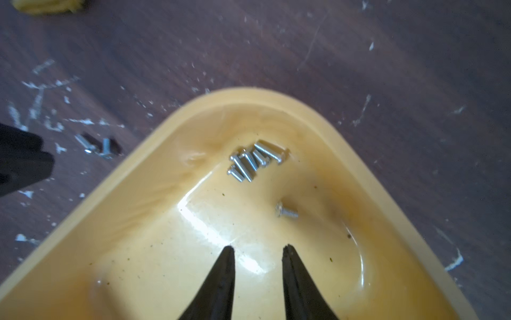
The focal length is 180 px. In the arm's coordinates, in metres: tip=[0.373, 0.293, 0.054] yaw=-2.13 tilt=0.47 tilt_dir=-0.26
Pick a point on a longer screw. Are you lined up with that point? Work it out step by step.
Longer screw: pixel (235, 158)
Where the gripper would land: (264, 227)
Gap right in the image ≈ -0.021 m
Gap up in the image ≈ 0.049 m
Image right, in the arm's axes = (cos(yaw), sin(yaw)) = (cos(-2.13), sin(-2.13)) = (-0.531, -0.848)
Image up, in the arm's axes = (-sin(yaw), cos(yaw)) = (0.848, -0.531)
Move = gap right * image right + gap up * image up = -0.021 * (-0.531, -0.848) + 0.049 * (0.848, -0.531) = (0.053, -0.008) m
Target = tip + move = (0.373, 0.293) + (0.053, -0.008) = (0.426, 0.285) m
Distance to move = sqrt(0.053^2 + (-0.008)^2) = 0.054 m
Lined up (within 0.02 m)? 0.054 >= 0.02, so no
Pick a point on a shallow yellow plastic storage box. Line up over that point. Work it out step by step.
Shallow yellow plastic storage box: pixel (125, 261)
Where the gripper would land: (264, 227)
Gap right in the image ≈ -0.122 m
Gap up in the image ≈ -0.037 m
Image right, in the arm's axes = (cos(yaw), sin(yaw)) = (cos(-2.13), sin(-2.13)) = (-0.531, -0.848)
Image up, in the arm's axes = (-sin(yaw), cos(yaw)) = (0.848, -0.531)
Move = gap right * image right + gap up * image up = -0.122 * (-0.531, -0.848) + (-0.037) * (0.848, -0.531) = (0.033, 0.123) m
Target = tip + move = (0.373, 0.293) + (0.033, 0.123) = (0.406, 0.416) m
Distance to move = sqrt(0.033^2 + 0.123^2) = 0.127 m
Lined up to begin with (within 0.02 m)? 0.127 >= 0.02, so no
